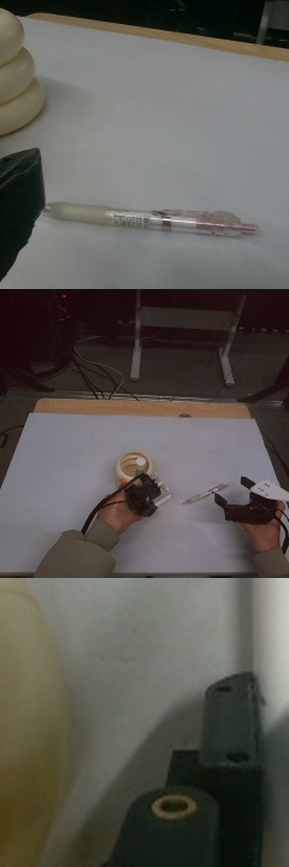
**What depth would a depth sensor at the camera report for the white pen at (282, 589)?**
About 3.6 in.

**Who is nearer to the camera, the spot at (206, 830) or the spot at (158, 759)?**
The spot at (206, 830).

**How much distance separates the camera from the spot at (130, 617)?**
About 4.5 in.

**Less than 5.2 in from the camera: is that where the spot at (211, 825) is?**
Yes.

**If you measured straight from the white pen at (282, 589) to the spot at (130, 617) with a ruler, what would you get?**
About 1.4 in.

